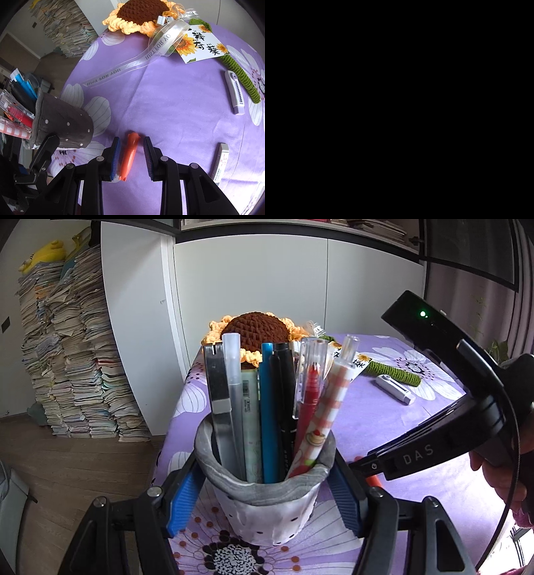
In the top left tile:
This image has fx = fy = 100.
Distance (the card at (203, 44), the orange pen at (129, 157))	8 inches.
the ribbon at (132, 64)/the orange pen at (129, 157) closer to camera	The orange pen.
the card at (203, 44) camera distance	4 inches.
